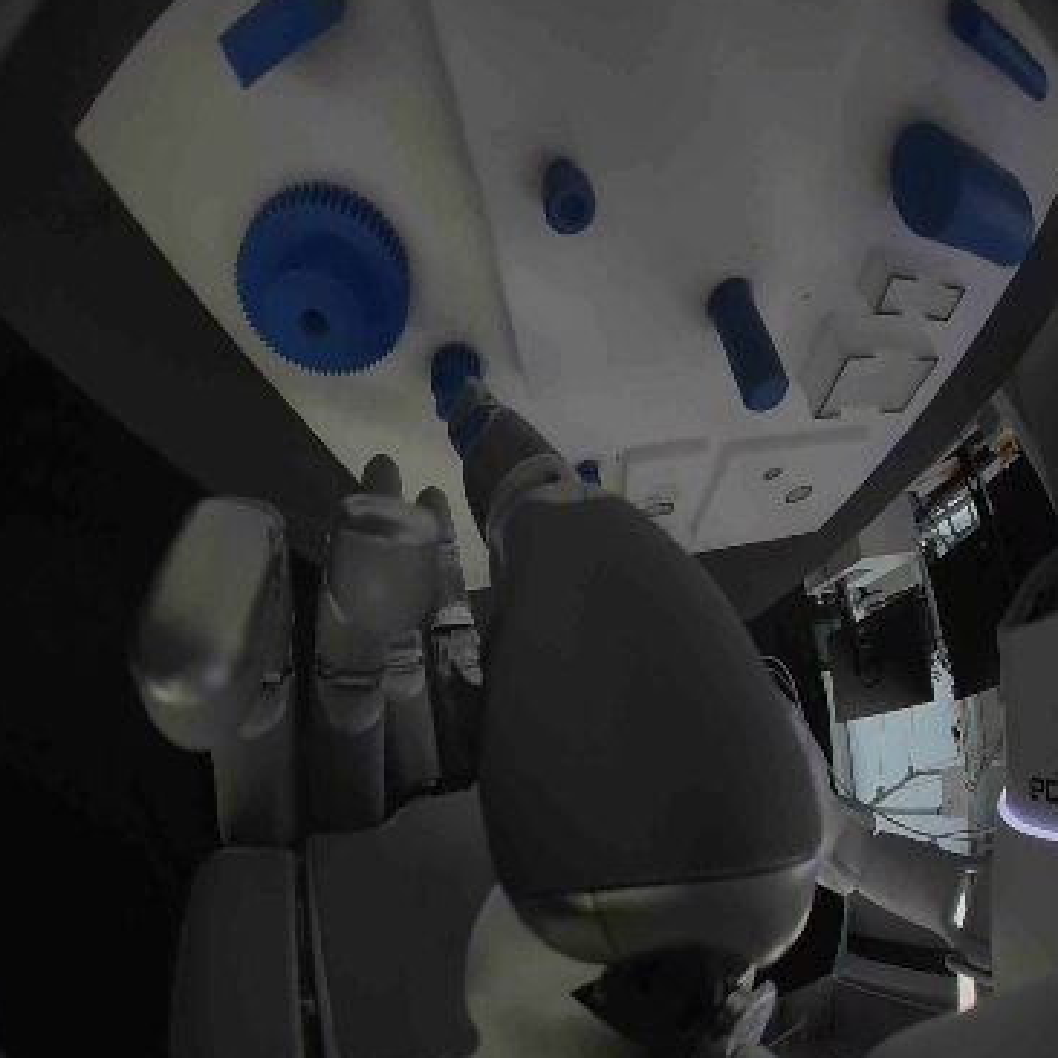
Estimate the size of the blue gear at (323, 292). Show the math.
True span ≈ 5.5 cm
Edge pixels: (323, 183), (323, 374)
Span in the image = 374 − 183 = 191 px
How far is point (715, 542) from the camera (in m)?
0.331
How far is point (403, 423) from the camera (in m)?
0.189
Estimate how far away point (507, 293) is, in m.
0.117
